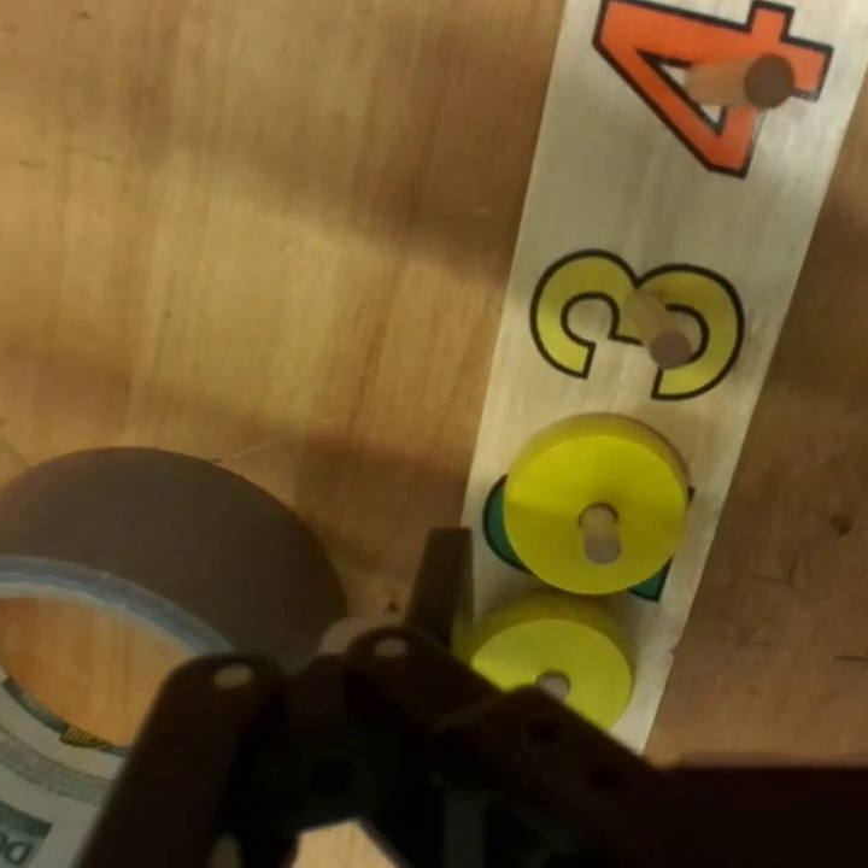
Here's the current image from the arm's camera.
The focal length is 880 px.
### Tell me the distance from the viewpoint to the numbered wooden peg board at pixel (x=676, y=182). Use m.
Depth: 0.171 m.

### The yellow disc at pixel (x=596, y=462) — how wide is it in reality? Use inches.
Close to 1.5 in.

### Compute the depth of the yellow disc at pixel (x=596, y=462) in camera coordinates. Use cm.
Close to 17.9 cm.

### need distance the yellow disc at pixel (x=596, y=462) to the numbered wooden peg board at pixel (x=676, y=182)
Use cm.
Estimated: 5.7 cm.

